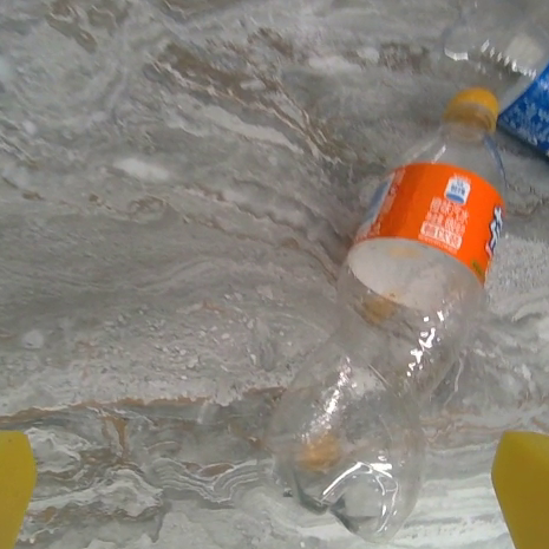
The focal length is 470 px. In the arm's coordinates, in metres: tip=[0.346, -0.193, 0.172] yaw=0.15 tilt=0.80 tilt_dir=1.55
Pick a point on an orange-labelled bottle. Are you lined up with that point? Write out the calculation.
Orange-labelled bottle: pixel (427, 224)
Going straight down, the gripper lands at: (211, 453)
Offset right in the picture ≈ 0.094 m
Offset up in the picture ≈ 0.101 m
Picture right, in the arm's axes = (cos(yaw), sin(yaw)) = (cos(0.15), sin(0.15)) = (0.989, 0.149)
Picture up, in the arm's axes = (-sin(yaw), cos(yaw)) = (-0.149, 0.989)
Move = offset right × picture right + offset up × picture up = 0.094 × (0.989, 0.149) + 0.101 × (-0.149, 0.989) = (0.078, 0.114) m
New position = tip + move = (0.346, -0.193) + (0.078, 0.114) = (0.424, -0.079) m
Length of the move = √(0.078² + 0.114²) = 0.138 m
Lined up (within 0.02 m)? 0.138 ≥ 0.02, so no
